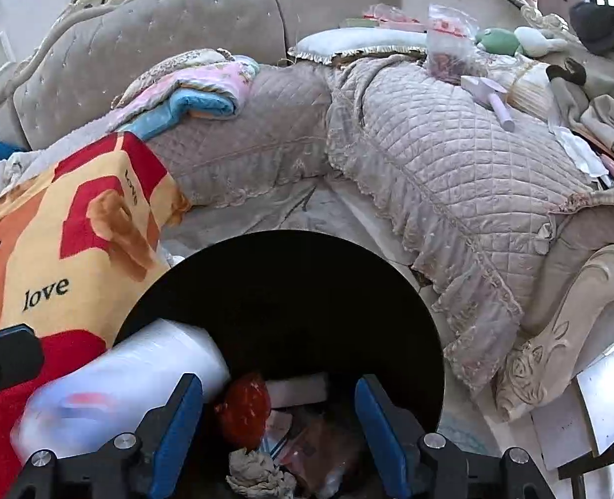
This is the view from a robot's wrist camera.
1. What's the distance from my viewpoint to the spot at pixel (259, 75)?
The spot at pixel (259, 75) sits about 96.7 centimeters away.
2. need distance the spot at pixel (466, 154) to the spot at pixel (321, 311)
It's about 45.7 centimeters.
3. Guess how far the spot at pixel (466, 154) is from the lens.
50.6 centimeters.
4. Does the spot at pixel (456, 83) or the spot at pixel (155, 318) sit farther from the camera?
The spot at pixel (456, 83) is the farther one.
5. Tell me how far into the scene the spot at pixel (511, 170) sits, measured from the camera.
It's roughly 43.8 centimeters from the lens.
